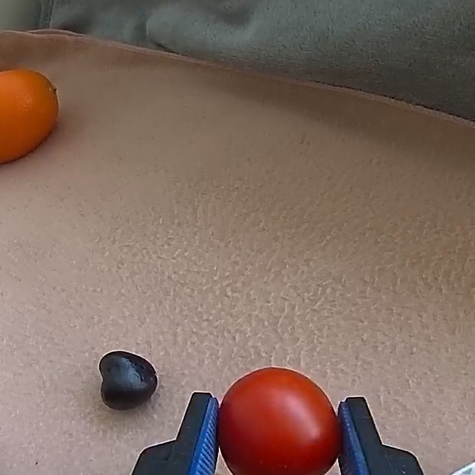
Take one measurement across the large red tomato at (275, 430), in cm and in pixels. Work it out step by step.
Physical size: about 3.0 cm
Edge pixels: (223, 456), (330, 403)
Size in the image = sqrt((330 - 223)^2 + (456 - 403)^2) = 119 px
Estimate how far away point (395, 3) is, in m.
0.196
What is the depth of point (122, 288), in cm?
22.1
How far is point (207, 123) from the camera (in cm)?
27.9
